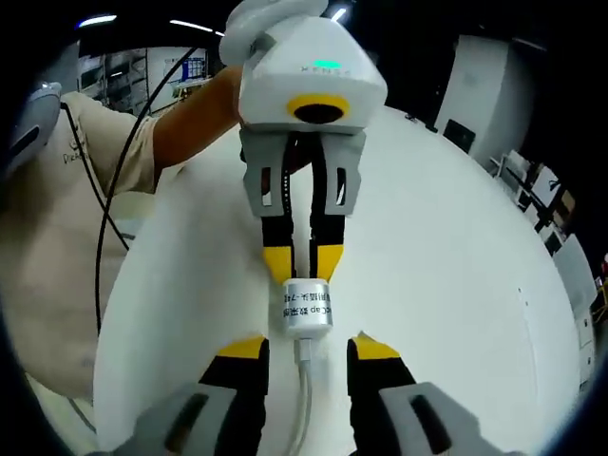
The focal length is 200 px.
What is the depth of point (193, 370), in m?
0.114
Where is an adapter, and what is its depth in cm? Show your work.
Location: (307, 306)
Edge pixels: (283, 309), (331, 309)
Size in pixels = 331 - 283 = 48 px
Actual size ~ 3.2 cm
Distance = focal length * actual size / size in pixels = 200 * 3.2 / 48 = 13.3 cm
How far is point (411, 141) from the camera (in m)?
0.610
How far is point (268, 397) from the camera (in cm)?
11.3
